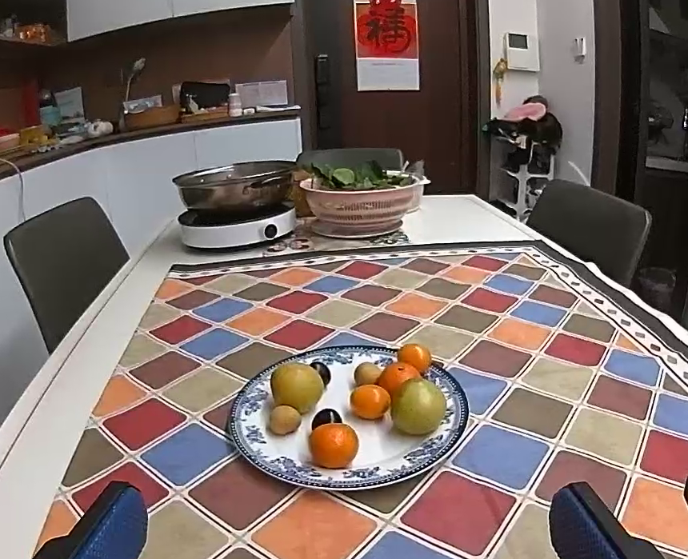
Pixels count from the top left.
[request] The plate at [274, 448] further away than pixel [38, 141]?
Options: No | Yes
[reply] No
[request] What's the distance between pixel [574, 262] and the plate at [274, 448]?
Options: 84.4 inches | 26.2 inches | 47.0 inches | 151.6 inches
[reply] 26.2 inches
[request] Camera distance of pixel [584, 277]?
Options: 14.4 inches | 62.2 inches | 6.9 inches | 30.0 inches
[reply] 30.0 inches
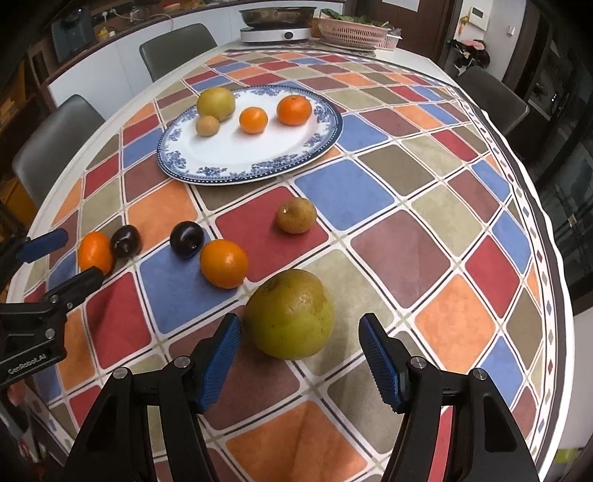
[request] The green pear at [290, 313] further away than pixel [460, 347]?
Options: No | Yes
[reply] No
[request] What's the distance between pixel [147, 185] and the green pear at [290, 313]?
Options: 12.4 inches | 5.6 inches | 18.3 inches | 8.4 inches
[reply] 8.4 inches
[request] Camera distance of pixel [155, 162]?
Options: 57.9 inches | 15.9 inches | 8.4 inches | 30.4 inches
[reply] 8.4 inches
